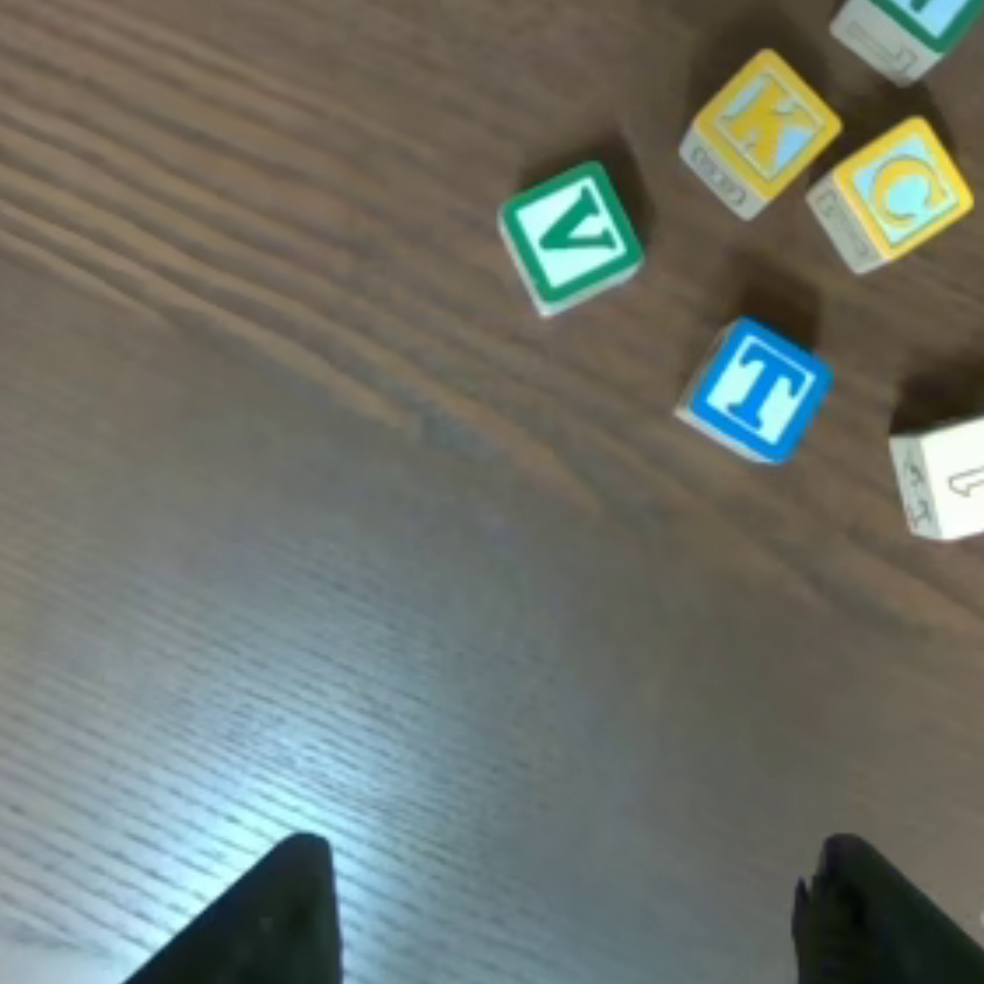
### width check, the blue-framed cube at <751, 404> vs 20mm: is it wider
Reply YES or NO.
YES

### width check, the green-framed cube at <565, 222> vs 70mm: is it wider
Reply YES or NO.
NO

